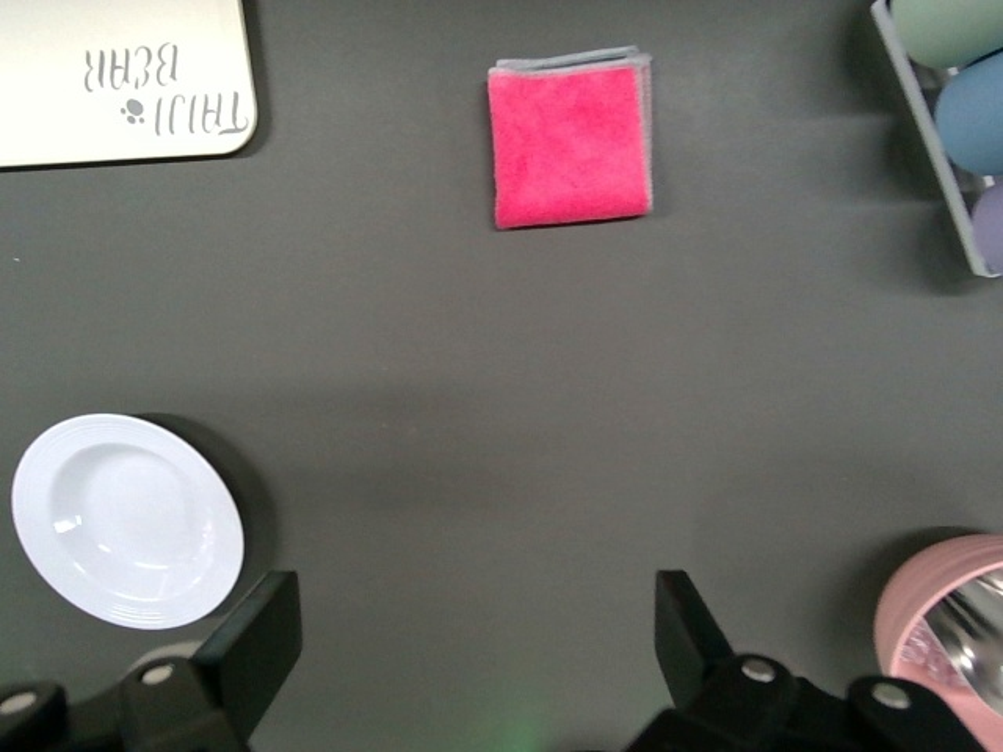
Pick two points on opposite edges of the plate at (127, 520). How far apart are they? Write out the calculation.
Physical size ~ 22.0 cm
Edge pixels: (41, 436), (213, 608)
Size in the image = sqrt((213 - 41)**2 + (608 - 436)**2) = 243 px
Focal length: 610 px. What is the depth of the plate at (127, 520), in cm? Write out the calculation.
Depth = focal length * physical size / size in the image = 610 * 22.0 / 243 = 55.2 cm
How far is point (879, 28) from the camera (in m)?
0.43
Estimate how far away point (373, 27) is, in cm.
46.2
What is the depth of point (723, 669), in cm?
10.7
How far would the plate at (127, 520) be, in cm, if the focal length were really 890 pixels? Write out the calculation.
Depth = focal length * physical size / size in the image = 890 * 22.0 / 243 = 80.6 cm
